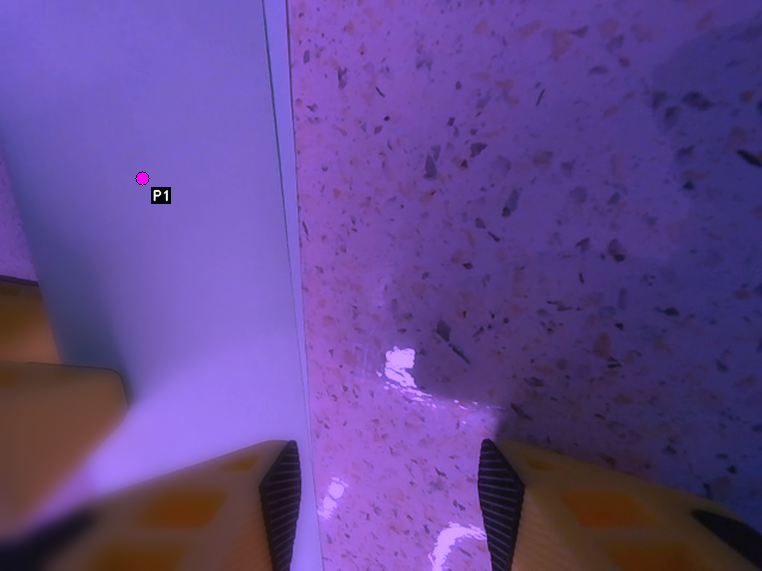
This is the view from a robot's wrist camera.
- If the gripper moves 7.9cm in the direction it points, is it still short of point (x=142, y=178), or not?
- no
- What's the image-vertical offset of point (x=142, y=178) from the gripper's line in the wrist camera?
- Move 4.4cm up.
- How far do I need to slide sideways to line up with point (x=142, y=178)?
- My estimate is 6.6cm left.
